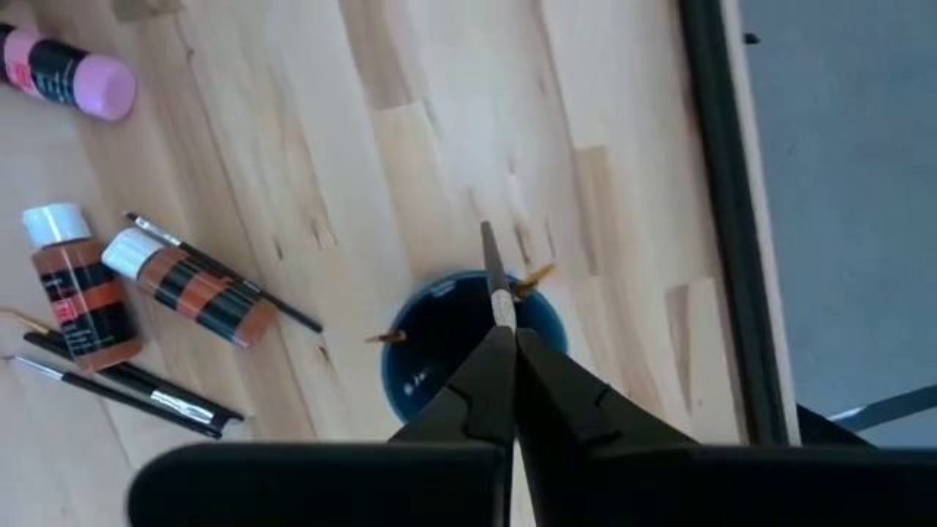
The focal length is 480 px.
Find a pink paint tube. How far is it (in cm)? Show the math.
Pixel: (73, 78)
Opposite edges: (54, 100), (72, 47)
Size in pixels = √((72 - 54)² + (100 - 47)²) = 56 px
Actual size ≈ 3.1 cm
Distance from the camera = focal length · actual size / size in pixels = 480 · 3.1 / 56 = 26.6 cm
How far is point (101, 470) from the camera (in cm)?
31.9
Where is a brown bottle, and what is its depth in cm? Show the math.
Pixel: (79, 283)
Opposite edges: (48, 205), (113, 364)
Size in pixels = √((113 - 48)² + (364 - 205)²) = 172 px
Actual size ≈ 9.9 cm
Distance from the camera = focal length · actual size / size in pixels = 480 · 9.9 / 172 = 27.6 cm
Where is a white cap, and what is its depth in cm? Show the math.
Pixel: (53, 221)
Opposite edges: (52, 204), (60, 242)
Size in pixels = √((60 - 52)² + (242 - 204)²) = 39 px
Actual size ≈ 2.3 cm
Distance from the camera = focal length · actual size / size in pixels = 480 · 2.3 / 39 = 28.3 cm
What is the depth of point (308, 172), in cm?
31.3
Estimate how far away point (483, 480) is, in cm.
3.6
